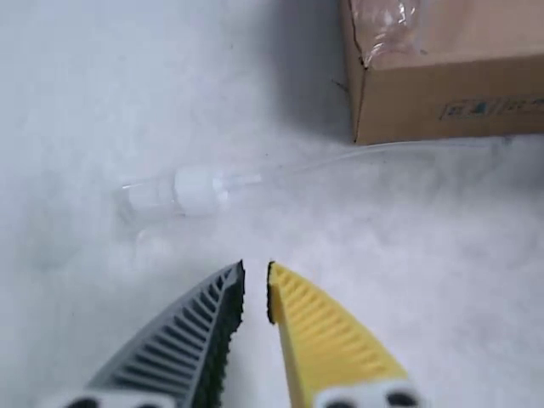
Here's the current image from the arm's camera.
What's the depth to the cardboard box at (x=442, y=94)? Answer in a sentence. The scene depth at the cardboard box at (x=442, y=94) is 14.5 centimetres.
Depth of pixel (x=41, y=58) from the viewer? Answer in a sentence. The depth of pixel (x=41, y=58) is 21.8 centimetres.
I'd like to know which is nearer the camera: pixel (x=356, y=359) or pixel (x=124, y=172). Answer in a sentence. For pixel (x=356, y=359) versus pixel (x=124, y=172), closer to the camera is pixel (x=356, y=359).
